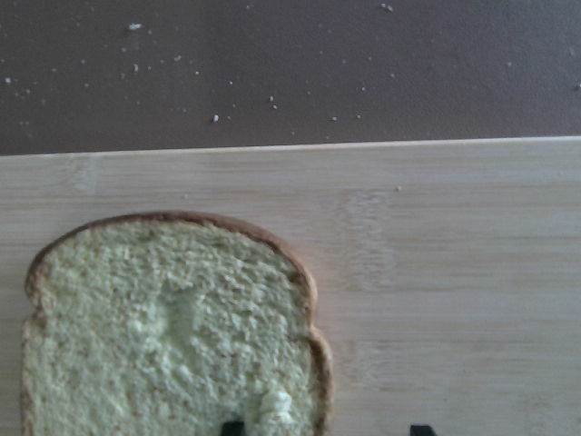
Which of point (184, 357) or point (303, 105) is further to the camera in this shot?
point (303, 105)

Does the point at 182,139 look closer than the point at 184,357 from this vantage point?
No

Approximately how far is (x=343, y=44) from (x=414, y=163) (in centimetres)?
5.9

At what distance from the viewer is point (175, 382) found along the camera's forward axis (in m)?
0.14

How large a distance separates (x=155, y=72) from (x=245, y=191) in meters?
0.07

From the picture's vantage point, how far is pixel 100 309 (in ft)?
0.47

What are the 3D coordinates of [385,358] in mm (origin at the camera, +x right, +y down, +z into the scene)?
(34, 52, 153)

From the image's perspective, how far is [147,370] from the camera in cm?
14.4

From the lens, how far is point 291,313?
5.58 inches

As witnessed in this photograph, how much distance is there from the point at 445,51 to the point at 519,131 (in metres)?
0.04

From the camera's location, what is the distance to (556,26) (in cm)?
16.3

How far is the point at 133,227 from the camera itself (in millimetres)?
141

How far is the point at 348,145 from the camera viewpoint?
152 millimetres

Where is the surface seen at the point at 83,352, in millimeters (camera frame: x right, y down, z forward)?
(-72, 47, 145)

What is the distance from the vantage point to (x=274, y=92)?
17.4 centimetres

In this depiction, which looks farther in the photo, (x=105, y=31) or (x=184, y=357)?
(x=105, y=31)

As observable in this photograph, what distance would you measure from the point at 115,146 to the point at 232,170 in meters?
0.06

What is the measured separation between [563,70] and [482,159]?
0.184 ft

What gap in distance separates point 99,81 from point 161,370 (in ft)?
0.40

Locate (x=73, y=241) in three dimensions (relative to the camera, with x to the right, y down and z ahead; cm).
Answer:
(-7.5, 0.8, 14.3)

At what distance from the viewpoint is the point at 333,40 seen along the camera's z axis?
171 mm
